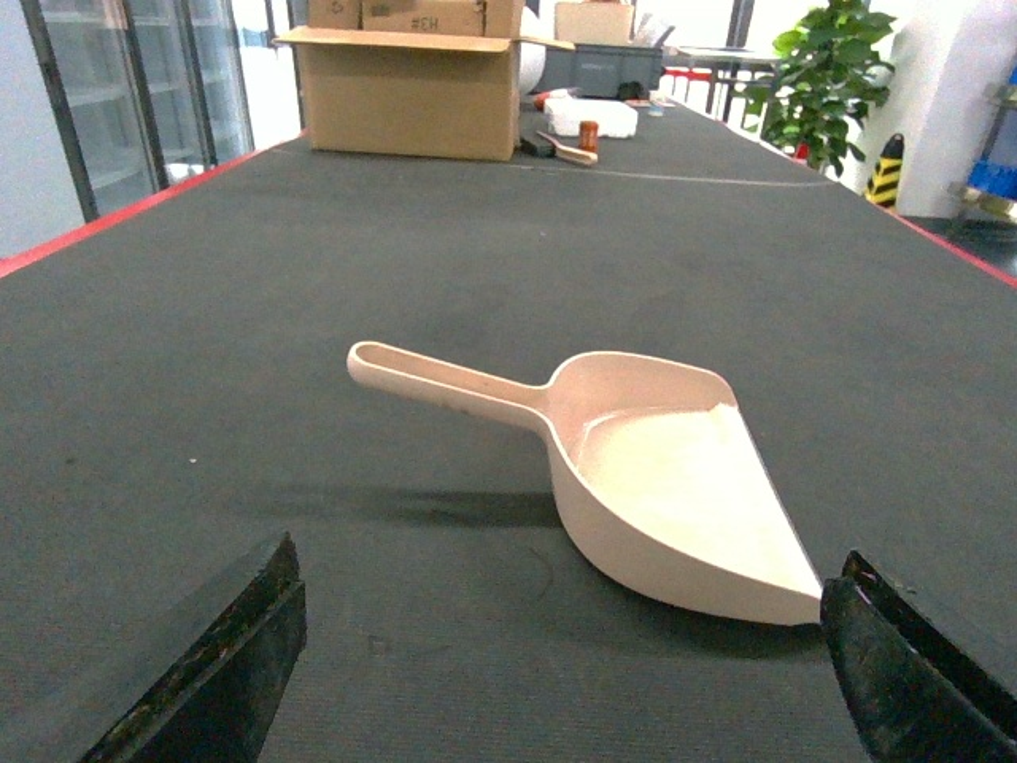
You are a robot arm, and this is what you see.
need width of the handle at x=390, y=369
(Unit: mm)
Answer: Looks like 28 mm.
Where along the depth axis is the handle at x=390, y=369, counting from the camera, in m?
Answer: 0.39 m.
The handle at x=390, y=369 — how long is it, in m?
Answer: Looks like 0.12 m.
